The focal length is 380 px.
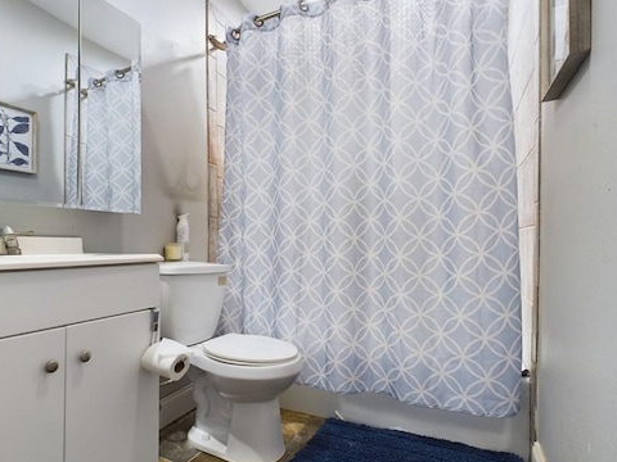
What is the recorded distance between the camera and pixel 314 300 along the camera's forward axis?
170cm

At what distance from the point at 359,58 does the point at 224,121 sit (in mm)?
877

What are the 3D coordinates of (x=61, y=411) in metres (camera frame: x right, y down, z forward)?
(-0.59, 0.43, 0.82)

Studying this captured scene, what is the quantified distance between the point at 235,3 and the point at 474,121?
1.68 metres

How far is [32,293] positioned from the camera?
30.4 inches

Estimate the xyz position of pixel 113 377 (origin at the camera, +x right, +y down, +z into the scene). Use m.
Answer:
(-0.53, 0.40, 0.96)

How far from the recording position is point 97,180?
1.40 m

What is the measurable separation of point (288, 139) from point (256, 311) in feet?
2.75

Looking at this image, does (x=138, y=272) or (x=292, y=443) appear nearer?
(x=138, y=272)

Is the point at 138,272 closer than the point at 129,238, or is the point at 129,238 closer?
the point at 138,272

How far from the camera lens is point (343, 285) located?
65.4 inches

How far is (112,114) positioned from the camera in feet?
4.79

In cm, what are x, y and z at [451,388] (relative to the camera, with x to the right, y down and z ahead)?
(54, 61, 148)

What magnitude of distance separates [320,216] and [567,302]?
941 mm

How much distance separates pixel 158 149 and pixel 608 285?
1.65m

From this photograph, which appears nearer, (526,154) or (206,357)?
(206,357)

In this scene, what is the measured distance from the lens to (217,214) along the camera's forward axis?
2.14 meters

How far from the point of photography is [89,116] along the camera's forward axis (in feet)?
4.49

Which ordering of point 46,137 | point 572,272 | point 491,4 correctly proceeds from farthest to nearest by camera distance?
point 491,4
point 46,137
point 572,272

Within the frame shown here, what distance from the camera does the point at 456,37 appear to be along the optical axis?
1542mm

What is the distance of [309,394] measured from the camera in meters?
1.83

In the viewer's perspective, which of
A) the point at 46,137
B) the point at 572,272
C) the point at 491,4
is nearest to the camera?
the point at 572,272

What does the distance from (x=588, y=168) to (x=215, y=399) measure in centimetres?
151
